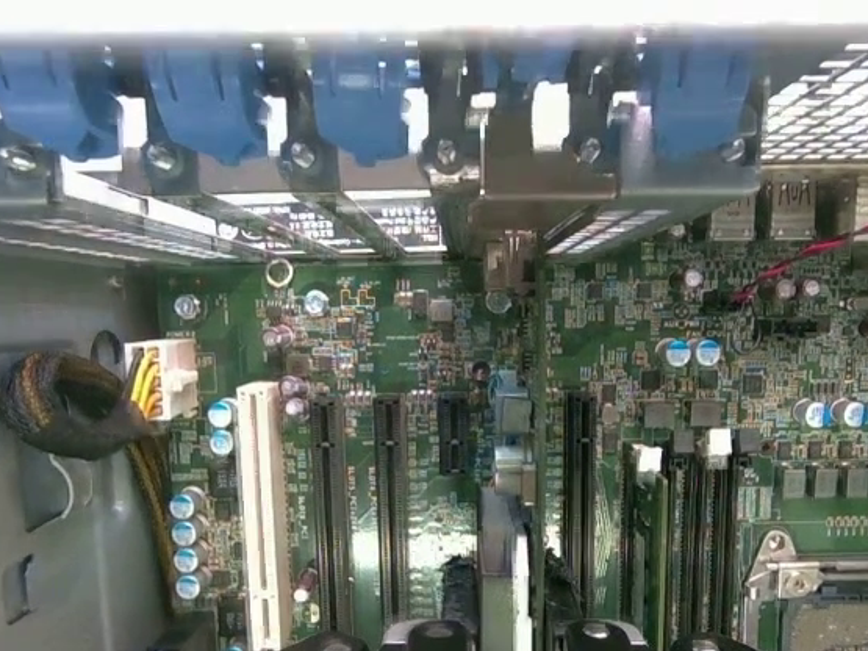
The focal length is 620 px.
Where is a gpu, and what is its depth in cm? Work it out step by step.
Pixel: (507, 587)
Opposite edges: (479, 619), (529, 618)
Apparent size = √((529 − 479)² + (619 − 618)²) = 50 px
Actual size ≈ 1.1 cm
Distance = focal length × actual size ÷ apparent size = 620 × 1.1 ÷ 50 = 13.6 cm
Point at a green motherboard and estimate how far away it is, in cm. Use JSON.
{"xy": [718, 424], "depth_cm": 19.6}
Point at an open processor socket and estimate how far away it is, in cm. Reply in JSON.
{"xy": [851, 628], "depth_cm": 20.8}
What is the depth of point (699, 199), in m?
0.092
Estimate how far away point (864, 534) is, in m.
0.206
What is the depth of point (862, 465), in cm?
20.0
